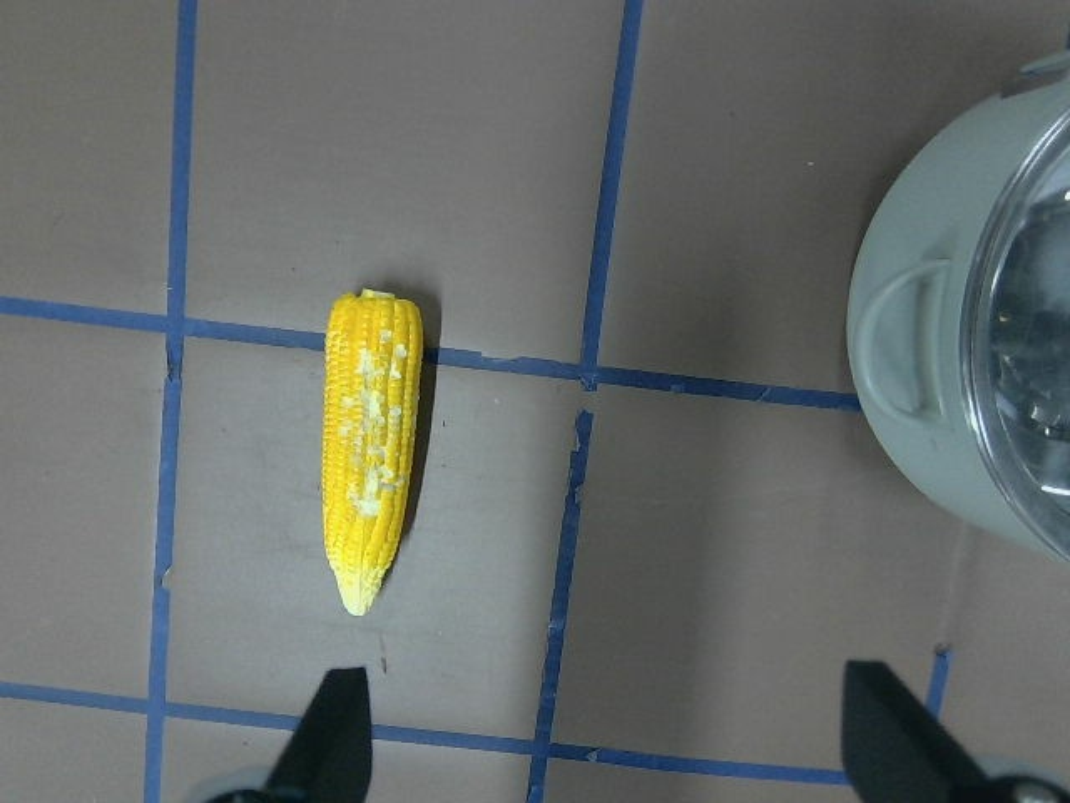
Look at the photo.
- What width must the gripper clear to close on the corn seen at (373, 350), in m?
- About 0.047 m, judging by the image.
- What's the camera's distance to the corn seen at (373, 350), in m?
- 0.401 m or so.
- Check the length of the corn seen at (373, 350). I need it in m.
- Approximately 0.180 m.
